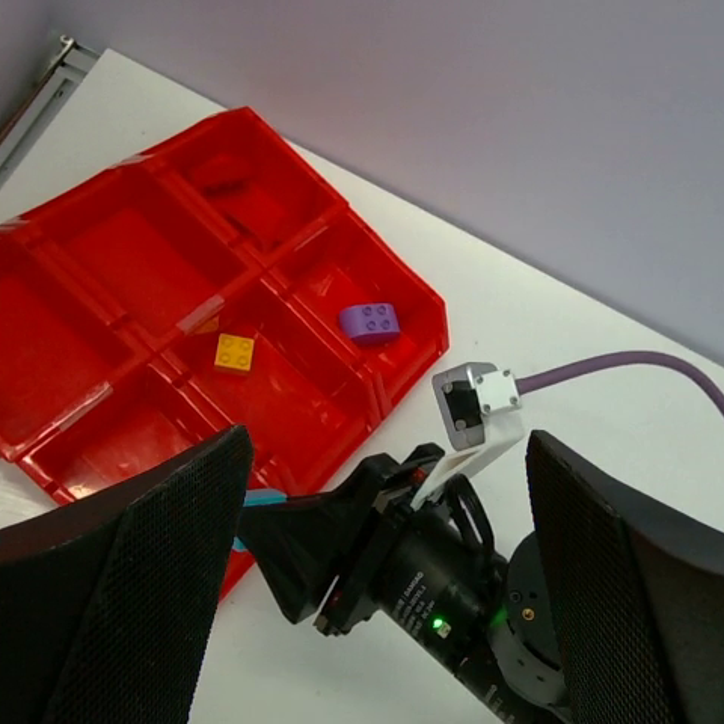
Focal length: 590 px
- In the camera image, which way does the gripper travel when it goes straight from the small yellow brick seen at (236, 350) over to the small purple brick seen at (367, 323): left or right?
- right
- If the small purple brick seen at (367, 323) were nudged slightly to the right from the camera's view, would the small purple brick seen at (367, 323) and the small yellow brick seen at (236, 350) end up closer together or further apart?
- further apart
- The bright red plastic compartment tray seen at (77, 317) would fall on which page of a book spread, right or left, if the image is printed as-is?
- left
- To tow the bright red plastic compartment tray seen at (77, 317) toward the nearer side edge of the picture, do you pull it right?
- no
